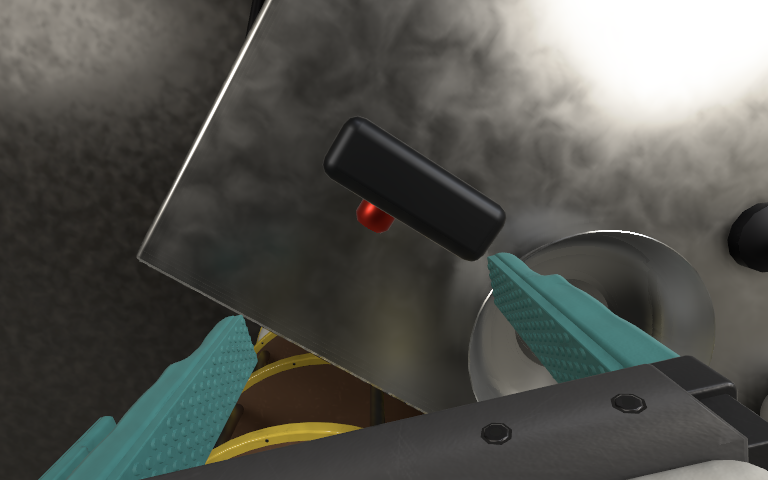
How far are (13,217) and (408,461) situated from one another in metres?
1.877

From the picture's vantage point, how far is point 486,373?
1.921ft

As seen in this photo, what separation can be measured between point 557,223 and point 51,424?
2.009 meters

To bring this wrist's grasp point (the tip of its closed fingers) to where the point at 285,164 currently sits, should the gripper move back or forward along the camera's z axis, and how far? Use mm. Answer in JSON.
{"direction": "forward", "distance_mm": 362}

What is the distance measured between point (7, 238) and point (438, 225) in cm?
177.7

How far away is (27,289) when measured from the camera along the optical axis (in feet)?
4.848

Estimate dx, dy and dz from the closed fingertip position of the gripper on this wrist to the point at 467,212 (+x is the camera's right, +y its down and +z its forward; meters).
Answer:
(0.066, -0.051, 0.110)

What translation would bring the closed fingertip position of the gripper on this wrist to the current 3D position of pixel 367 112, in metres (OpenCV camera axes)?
(-0.015, -0.198, 0.351)

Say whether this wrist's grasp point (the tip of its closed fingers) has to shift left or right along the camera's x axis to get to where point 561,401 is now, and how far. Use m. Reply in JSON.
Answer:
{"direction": "right", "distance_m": 0.035}

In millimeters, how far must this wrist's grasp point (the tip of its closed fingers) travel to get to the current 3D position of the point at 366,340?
441

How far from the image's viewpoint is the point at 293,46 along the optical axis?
513mm

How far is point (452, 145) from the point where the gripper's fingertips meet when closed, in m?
0.408

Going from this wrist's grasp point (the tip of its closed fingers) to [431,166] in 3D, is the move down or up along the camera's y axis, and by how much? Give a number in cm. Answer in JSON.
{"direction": "up", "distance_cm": 8.3}

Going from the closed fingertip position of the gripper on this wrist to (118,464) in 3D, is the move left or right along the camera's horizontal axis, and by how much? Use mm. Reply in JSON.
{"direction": "left", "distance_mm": 56}

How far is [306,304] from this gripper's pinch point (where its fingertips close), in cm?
42.7

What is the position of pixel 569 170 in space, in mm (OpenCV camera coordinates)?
(254, -95, 559)

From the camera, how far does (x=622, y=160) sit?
21.97 inches

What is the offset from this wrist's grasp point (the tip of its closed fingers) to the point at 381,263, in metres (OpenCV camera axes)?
(0.003, 0.002, 0.398)

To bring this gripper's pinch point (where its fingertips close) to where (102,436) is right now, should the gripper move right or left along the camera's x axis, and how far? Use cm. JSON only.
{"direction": "left", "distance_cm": 20.9}

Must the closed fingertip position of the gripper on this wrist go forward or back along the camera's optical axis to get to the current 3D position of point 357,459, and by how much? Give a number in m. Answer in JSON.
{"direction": "back", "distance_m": 0.119}
